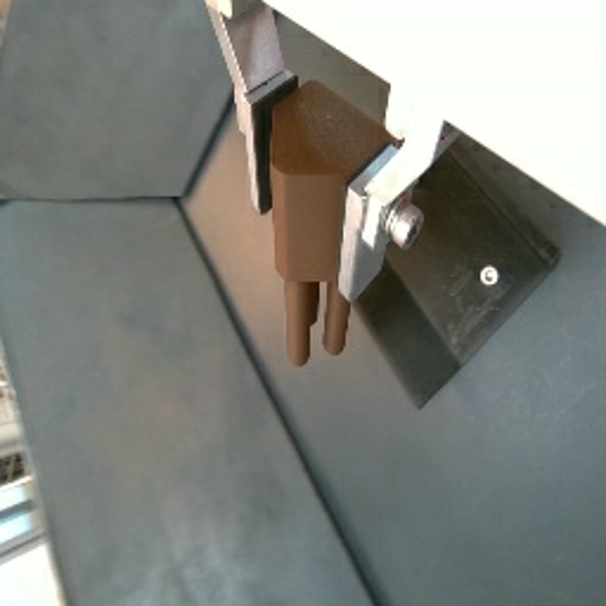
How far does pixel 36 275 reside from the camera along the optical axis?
392 millimetres

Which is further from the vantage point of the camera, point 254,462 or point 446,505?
point 254,462

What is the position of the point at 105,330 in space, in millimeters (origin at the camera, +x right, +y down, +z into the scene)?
(-192, 21, 370)

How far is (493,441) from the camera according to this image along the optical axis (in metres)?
0.251

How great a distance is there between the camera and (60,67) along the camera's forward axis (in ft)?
1.208

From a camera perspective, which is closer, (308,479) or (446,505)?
(446,505)

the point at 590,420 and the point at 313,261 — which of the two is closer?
the point at 313,261

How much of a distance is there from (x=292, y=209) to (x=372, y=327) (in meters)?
0.159

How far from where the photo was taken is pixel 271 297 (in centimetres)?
35.8

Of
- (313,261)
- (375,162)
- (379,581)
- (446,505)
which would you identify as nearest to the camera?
(375,162)

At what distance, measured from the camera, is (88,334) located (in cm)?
36.8

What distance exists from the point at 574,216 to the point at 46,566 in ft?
1.612

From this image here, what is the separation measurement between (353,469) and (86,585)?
0.744 ft

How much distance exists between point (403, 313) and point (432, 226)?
51mm

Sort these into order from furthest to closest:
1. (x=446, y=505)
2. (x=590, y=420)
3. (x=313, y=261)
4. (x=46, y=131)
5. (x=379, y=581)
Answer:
(x=46, y=131) > (x=379, y=581) > (x=446, y=505) > (x=590, y=420) > (x=313, y=261)

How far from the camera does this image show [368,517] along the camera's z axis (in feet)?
1.000

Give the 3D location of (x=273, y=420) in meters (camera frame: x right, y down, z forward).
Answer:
(-0.021, 0.081, 0.342)

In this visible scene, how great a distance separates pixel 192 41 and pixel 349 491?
0.346 m

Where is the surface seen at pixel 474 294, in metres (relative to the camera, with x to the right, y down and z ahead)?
(0.121, -0.004, 0.250)

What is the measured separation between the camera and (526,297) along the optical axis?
235 millimetres

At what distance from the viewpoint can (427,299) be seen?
0.269m

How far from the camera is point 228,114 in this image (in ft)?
1.267

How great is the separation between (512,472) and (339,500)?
0.137m
